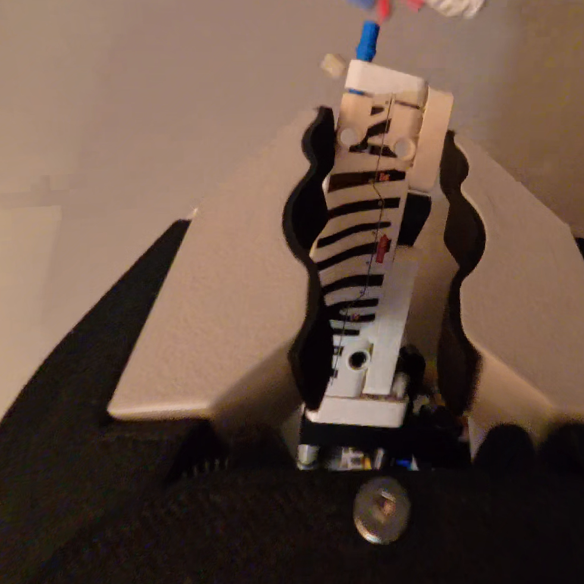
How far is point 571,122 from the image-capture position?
7.89 inches

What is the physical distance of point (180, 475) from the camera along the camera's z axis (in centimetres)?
6.7

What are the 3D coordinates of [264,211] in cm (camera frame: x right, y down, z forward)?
(-0.5, -1.7, 10.0)

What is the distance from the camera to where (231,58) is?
27.5 centimetres

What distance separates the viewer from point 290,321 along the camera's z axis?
80 millimetres

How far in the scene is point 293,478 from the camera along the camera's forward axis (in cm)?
6.0

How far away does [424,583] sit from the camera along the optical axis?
51mm

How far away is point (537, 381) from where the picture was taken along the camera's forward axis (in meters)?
0.066

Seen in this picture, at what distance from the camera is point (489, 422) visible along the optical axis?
7.7 centimetres

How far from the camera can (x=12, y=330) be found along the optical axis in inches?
13.59
